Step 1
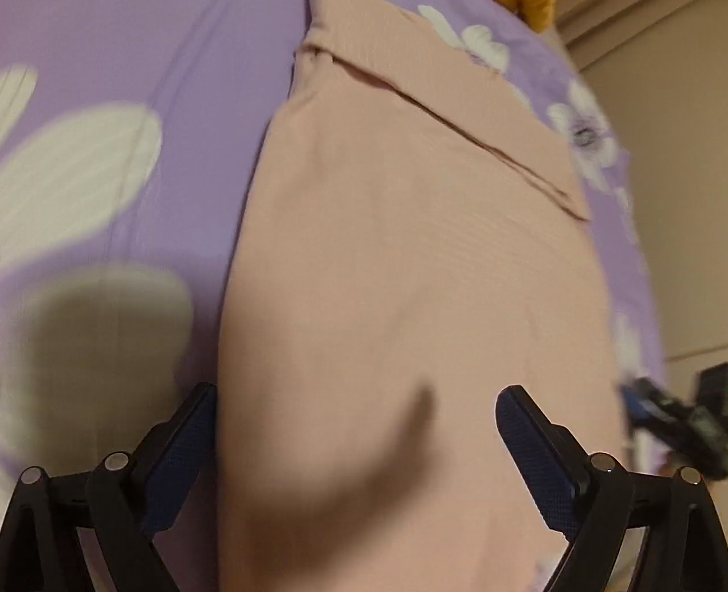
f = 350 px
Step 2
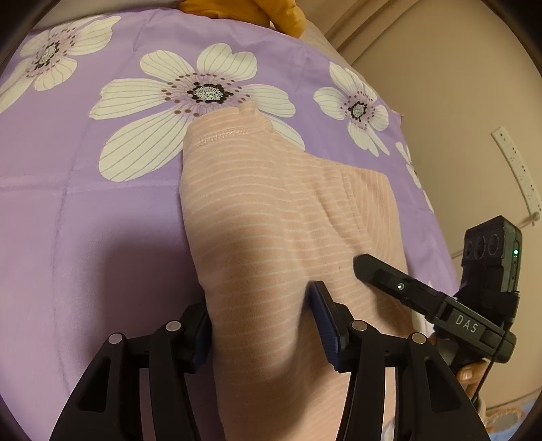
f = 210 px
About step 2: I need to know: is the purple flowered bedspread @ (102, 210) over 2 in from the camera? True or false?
True.

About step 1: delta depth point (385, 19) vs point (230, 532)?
Looks like 6.5 in.

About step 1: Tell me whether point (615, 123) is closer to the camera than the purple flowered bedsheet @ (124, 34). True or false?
False.

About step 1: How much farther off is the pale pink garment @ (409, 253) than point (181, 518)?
Approximately 3.4 in.

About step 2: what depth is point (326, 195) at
The camera is 5.6 in from point (326, 195).

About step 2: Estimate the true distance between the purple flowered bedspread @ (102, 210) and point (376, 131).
Just about 20.9 in.

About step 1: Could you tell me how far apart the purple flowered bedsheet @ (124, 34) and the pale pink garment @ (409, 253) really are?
Looks like 7.7 in.

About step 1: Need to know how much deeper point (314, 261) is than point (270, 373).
0.9 in, approximately.

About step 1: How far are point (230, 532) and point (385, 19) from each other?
It comes to 14.8 in.

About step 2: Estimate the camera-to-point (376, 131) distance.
The depth is 16.3 in.

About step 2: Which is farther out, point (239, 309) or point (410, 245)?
Looks like point (410, 245).

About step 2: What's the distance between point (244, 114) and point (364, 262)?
I'd say 5.0 in.

